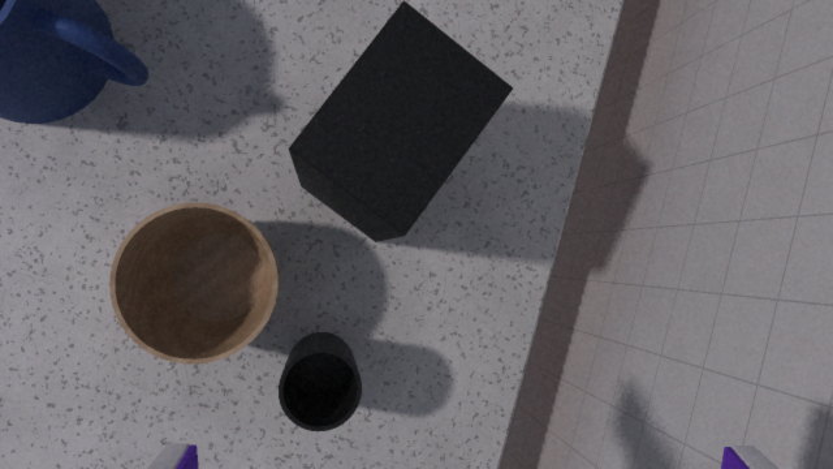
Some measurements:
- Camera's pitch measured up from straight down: 9°
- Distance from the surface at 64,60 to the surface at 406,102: 0.18 metres
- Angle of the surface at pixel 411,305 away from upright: 90°
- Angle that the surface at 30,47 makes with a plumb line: 0°
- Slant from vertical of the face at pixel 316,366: 90°
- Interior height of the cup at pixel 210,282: 0.06 metres
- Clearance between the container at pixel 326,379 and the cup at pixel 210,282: 0.02 metres
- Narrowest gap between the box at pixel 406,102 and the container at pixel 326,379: 0.06 metres
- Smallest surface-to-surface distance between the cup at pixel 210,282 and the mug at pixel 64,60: 0.07 metres
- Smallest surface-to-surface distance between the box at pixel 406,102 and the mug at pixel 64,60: 0.09 metres
